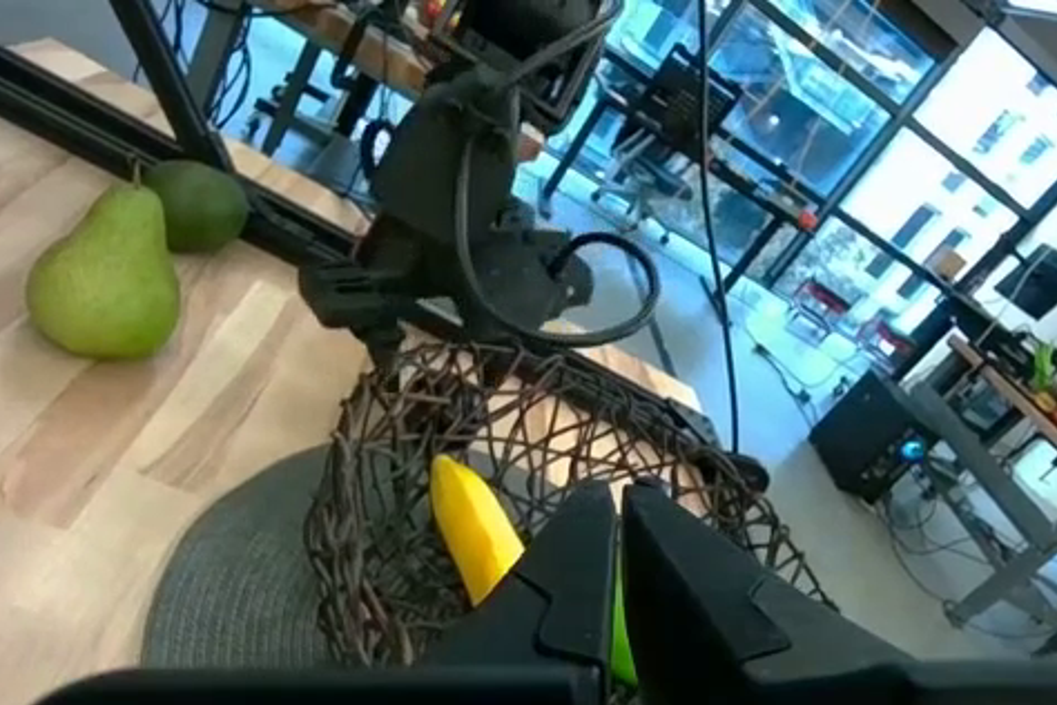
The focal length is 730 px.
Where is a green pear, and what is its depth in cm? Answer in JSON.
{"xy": [103, 286], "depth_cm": 38.0}
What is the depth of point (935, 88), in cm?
433.8
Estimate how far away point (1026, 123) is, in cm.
440.5
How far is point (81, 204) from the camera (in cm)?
50.9
